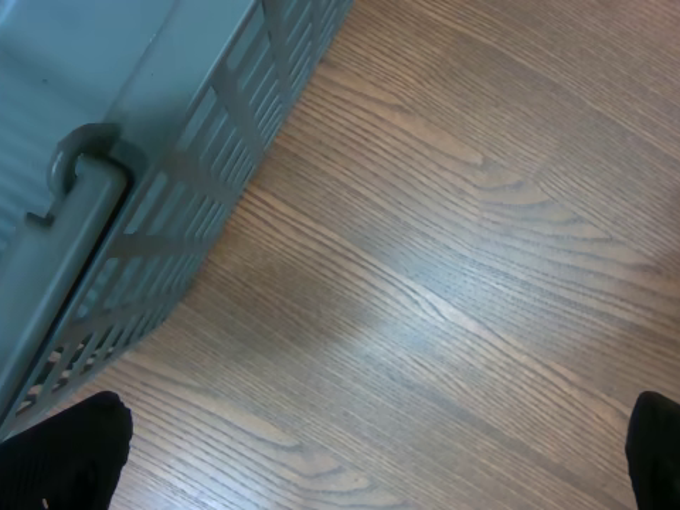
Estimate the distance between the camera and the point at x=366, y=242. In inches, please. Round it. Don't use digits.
fifteen inches

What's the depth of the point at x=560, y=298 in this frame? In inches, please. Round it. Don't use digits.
fifteen inches

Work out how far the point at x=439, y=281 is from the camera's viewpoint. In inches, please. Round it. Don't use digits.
fifteen inches

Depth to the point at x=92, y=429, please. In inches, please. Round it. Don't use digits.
three inches

